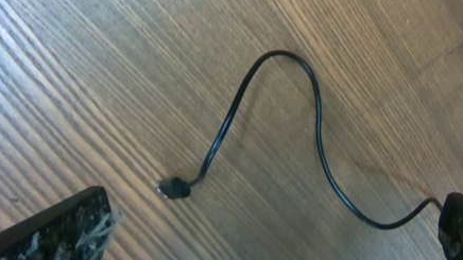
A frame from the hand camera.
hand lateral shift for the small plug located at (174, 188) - left by 6.8 cm
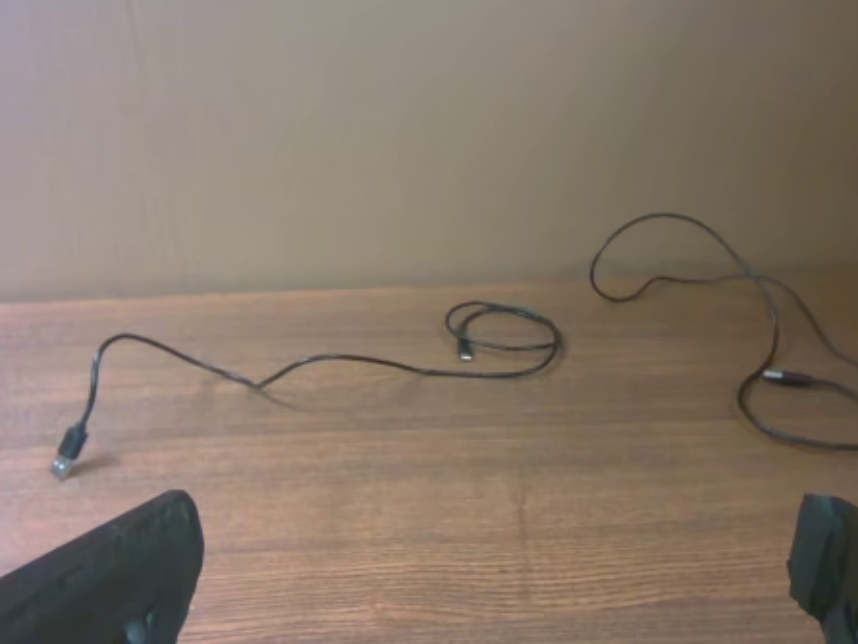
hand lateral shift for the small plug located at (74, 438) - left by 26.8 cm
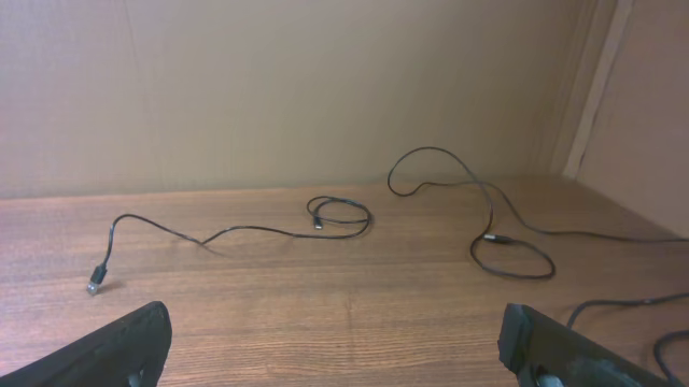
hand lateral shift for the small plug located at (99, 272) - left by 26.8 cm
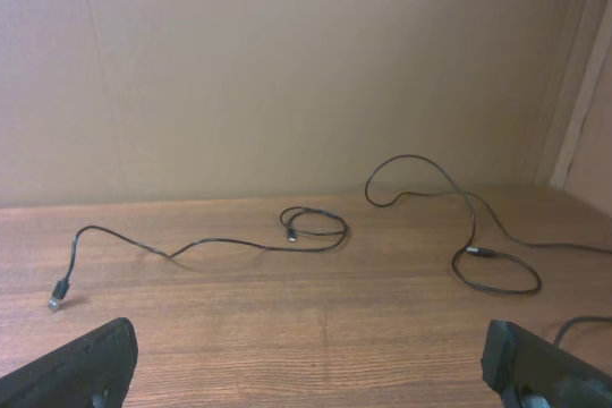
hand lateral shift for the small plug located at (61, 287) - left by 26.8 cm
